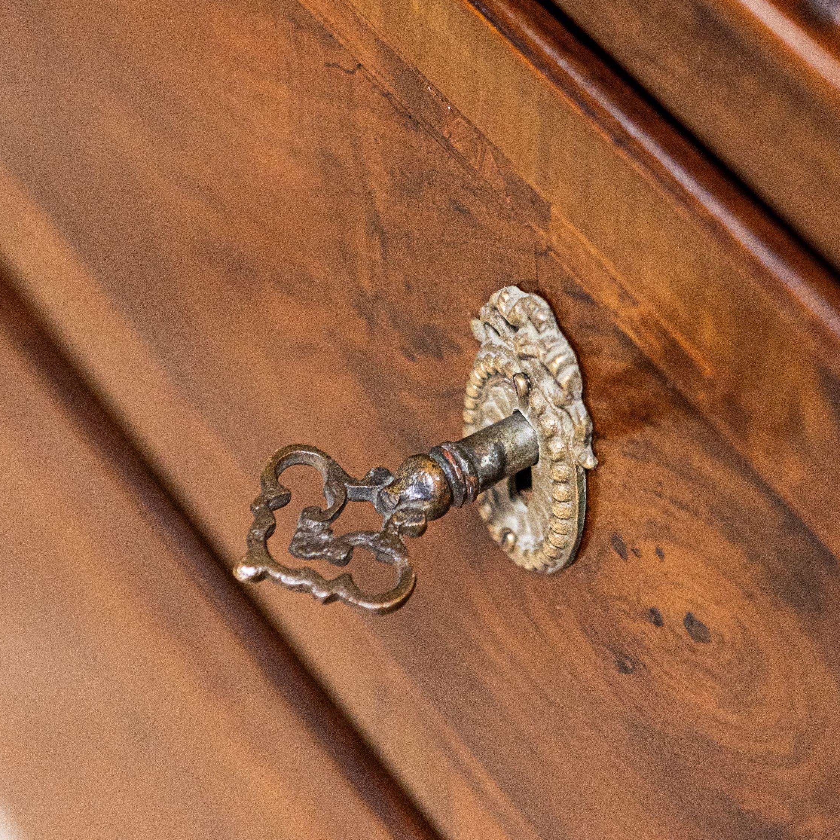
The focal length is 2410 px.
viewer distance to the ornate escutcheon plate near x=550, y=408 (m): 0.44
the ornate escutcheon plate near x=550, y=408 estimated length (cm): 5
